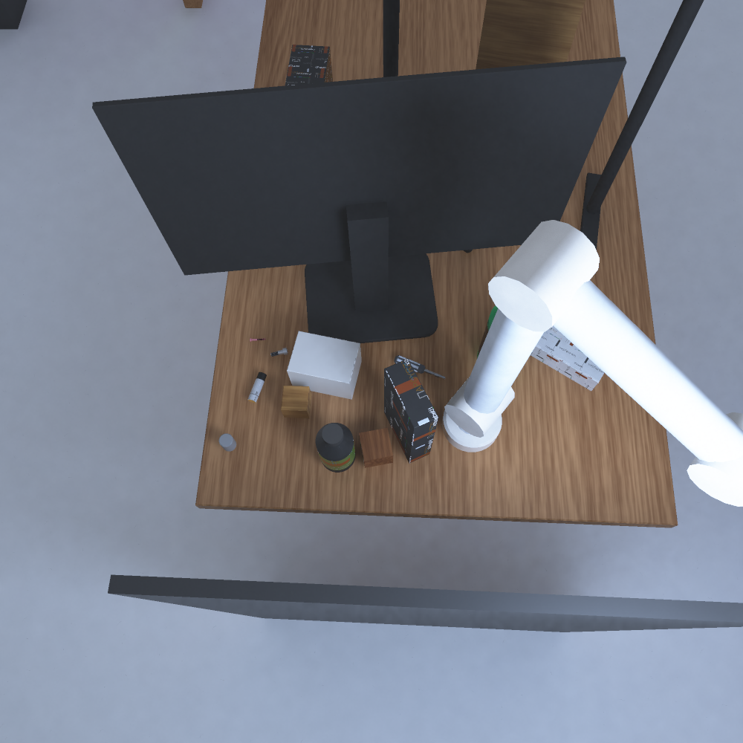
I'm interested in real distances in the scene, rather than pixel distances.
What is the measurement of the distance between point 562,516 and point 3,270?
1.87 m

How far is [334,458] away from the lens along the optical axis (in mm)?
970

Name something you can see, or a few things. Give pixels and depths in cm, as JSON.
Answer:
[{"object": "battery", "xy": [257, 387], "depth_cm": 109.0}, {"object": "cylinder", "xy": [227, 442], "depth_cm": 104.0}]

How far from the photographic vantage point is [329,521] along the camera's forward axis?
178.8 centimetres

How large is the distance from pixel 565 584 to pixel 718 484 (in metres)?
1.09

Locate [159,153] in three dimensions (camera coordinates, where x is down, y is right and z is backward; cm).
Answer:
(-25.2, -24.6, -77.6)

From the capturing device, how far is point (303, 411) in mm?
1048

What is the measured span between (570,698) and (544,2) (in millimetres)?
1499

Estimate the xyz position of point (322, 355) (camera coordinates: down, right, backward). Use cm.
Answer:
(-2.5, -7.6, -104.2)

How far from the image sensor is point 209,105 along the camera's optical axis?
2.347ft

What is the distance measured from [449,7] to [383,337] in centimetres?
77.9

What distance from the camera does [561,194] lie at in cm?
92.4

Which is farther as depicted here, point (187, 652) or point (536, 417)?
point (187, 652)

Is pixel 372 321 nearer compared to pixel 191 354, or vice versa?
pixel 372 321

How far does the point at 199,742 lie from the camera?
1600mm

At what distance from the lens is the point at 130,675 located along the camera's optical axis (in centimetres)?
165.8

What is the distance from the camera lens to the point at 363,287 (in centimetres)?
106.3

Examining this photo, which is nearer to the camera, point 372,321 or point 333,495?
point 333,495
